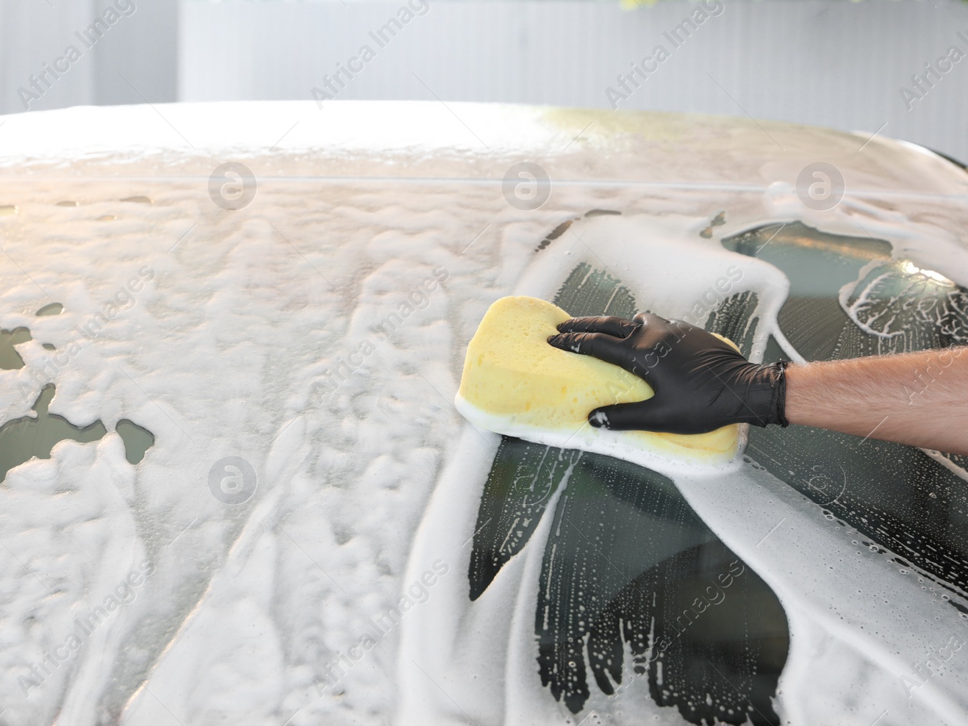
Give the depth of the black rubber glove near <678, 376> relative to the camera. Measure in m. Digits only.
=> 0.612
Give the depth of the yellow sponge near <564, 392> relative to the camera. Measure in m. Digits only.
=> 0.625
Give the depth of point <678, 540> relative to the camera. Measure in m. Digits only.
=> 0.552
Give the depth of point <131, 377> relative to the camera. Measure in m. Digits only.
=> 0.661
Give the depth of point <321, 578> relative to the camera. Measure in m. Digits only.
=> 0.536
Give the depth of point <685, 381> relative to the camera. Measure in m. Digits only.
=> 0.615
